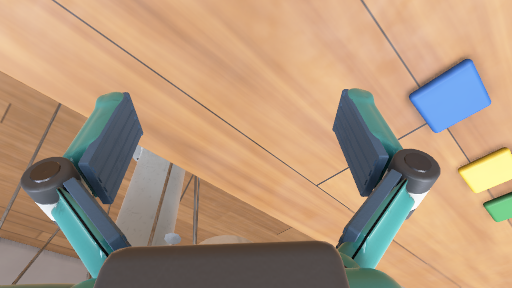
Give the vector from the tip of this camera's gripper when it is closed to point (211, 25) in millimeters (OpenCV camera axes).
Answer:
(-22, -65, 56)

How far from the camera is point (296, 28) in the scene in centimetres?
19.5

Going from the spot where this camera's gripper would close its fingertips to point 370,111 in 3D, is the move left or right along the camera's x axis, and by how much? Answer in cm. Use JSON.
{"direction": "right", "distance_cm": 5.6}

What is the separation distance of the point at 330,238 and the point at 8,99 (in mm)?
1357

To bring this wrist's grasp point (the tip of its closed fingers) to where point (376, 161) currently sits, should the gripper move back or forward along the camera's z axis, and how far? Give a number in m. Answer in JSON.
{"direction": "back", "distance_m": 0.036}

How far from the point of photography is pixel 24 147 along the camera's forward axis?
130.6 cm

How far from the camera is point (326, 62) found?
215mm

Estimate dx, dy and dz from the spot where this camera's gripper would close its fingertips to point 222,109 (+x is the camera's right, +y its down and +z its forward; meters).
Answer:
(-0.020, -0.014, 0.106)

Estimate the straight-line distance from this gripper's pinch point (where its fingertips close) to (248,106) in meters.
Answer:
0.106

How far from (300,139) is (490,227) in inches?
14.02

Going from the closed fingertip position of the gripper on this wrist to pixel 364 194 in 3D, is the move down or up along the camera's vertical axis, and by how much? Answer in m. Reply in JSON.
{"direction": "down", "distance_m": 0.037}

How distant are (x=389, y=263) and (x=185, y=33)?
0.495 meters

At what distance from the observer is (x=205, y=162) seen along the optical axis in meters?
0.287

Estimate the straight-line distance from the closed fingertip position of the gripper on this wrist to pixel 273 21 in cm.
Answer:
9.1

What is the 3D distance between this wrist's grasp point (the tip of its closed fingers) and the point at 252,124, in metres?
0.119

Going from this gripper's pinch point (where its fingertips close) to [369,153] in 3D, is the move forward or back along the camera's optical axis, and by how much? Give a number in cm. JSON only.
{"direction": "back", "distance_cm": 3.3}

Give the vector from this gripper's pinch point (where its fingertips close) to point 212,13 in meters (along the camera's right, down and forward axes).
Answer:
(-0.021, -0.071, 0.051)

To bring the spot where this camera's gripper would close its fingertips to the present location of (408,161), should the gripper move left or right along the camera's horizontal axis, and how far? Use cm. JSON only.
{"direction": "right", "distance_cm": 6.0}

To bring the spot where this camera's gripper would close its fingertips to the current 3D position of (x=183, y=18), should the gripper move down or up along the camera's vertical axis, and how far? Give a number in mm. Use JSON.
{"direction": "up", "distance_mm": 69}

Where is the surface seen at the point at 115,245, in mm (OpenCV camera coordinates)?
(-38, 28, 76)
